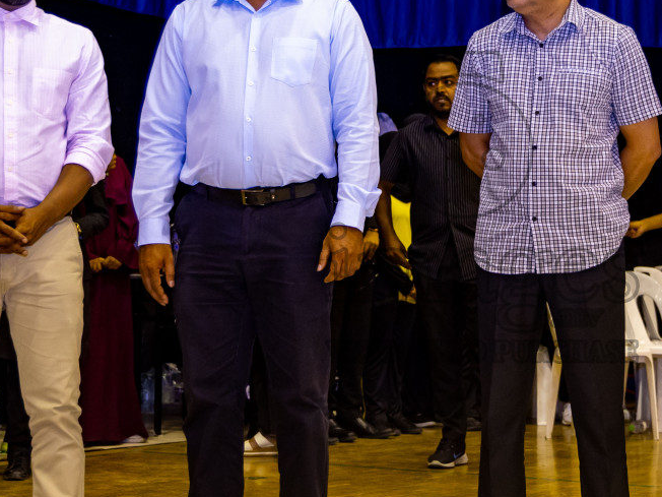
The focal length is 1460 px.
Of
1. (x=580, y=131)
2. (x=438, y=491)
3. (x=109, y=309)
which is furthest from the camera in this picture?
(x=109, y=309)

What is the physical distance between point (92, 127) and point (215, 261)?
54 centimetres

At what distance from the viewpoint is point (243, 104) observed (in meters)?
3.69

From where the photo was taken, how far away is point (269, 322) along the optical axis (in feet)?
12.2

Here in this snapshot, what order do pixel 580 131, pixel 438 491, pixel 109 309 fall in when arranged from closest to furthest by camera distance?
1. pixel 580 131
2. pixel 438 491
3. pixel 109 309

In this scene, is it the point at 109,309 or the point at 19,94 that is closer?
the point at 19,94

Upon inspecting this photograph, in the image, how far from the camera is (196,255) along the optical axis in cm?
375

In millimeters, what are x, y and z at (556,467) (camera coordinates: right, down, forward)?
(963, 933, 6181)

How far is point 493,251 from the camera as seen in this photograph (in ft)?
12.2

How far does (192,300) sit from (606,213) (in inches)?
42.1

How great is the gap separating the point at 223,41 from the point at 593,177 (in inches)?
39.4

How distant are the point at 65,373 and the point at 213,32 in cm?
95

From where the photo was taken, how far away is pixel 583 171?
362cm

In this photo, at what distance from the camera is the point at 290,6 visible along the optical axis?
3767 millimetres

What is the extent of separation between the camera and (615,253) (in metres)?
3.63

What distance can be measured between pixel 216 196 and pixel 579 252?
0.93 metres

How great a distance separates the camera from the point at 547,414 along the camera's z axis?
7.72m

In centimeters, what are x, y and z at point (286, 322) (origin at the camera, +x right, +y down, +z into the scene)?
(-11, 19, 370)

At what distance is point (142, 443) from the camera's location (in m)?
7.51

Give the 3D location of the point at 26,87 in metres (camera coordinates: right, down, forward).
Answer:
(-0.78, -0.41, 3.84)

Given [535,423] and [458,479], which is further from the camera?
[535,423]

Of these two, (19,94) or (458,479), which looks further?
(458,479)

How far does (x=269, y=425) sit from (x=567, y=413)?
187 centimetres
